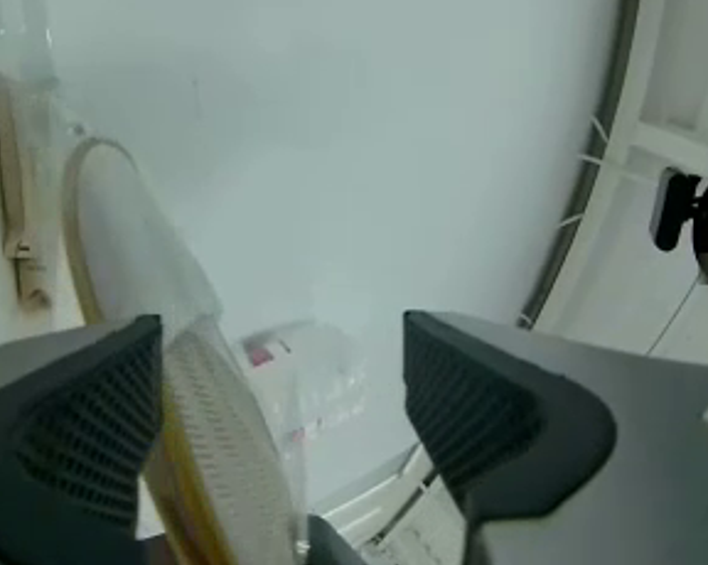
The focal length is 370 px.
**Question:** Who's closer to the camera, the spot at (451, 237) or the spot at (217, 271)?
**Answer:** The spot at (217, 271).

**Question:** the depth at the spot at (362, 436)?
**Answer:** 186.3 cm.

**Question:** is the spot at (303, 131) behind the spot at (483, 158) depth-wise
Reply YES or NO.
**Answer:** NO.

